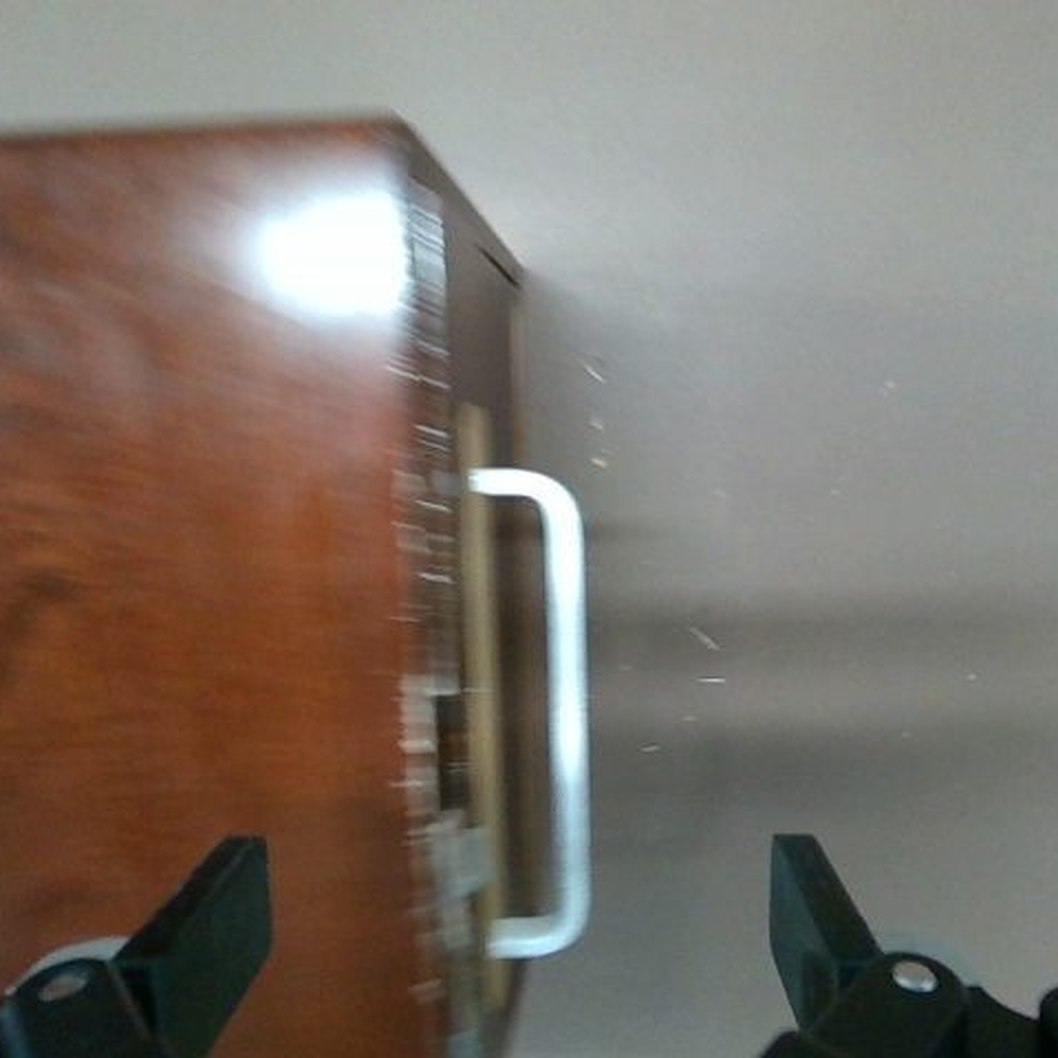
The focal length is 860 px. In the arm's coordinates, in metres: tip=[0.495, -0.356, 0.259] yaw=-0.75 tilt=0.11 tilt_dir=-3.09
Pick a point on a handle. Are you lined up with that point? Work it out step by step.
Handle: pixel (514, 937)
Going straight down, the gripper lands at: (574, 648)
Offset right in the picture ≈ -0.024 m
Offset up in the picture ≈ -0.110 m
Picture right, in the arm's axes = (cos(yaw), sin(yaw)) = (cos(-0.75), sin(-0.75)) = (0.732, -0.682)
Picture up, in the arm's axes = (-sin(yaw), cos(yaw)) = (0.682, 0.732)
Move = offset right × picture right + offset up × picture up = -0.024 × (0.732, -0.682) + (-0.110) × (0.682, 0.732) = (-0.093, -0.064) m
New position = tip + move = (0.495, -0.356) + (-0.093, -0.064) = (0.402, -0.420) m
Distance to move = √((-0.093)² + (-0.064)²) = 0.113 m
Lined up (within 0.02 m)? 0.113 ≥ 0.02, so no
